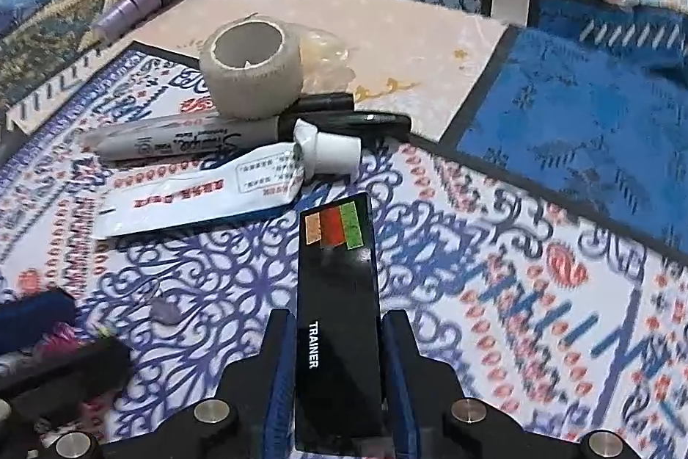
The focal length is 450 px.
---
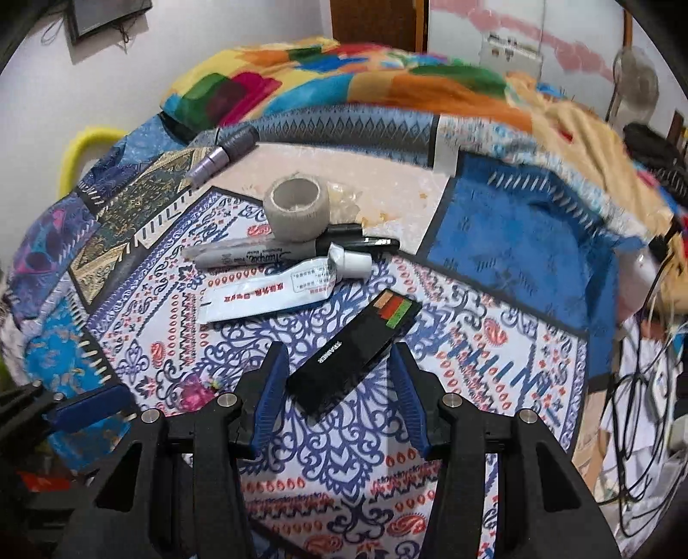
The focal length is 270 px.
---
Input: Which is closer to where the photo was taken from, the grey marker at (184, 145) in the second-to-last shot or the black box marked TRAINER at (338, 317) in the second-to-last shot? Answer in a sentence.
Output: Of the two, the grey marker at (184, 145) in the second-to-last shot and the black box marked TRAINER at (338, 317) in the second-to-last shot, the one nearest the camera is the black box marked TRAINER.
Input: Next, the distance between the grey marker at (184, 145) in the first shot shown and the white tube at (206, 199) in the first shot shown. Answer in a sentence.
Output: distance from the grey marker at (184, 145) in the first shot shown to the white tube at (206, 199) in the first shot shown is roughly 2.9 cm
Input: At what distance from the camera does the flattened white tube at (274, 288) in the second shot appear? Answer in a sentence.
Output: The image puts the flattened white tube at (274, 288) in the second shot at a depth of 14.4 cm.
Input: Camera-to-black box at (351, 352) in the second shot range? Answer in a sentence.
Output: Along the camera's viewing axis, the black box at (351, 352) in the second shot is 12.1 cm out.
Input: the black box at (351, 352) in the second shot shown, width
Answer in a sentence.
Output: Width-wise, the black box at (351, 352) in the second shot shown comes in at 2.4 cm.
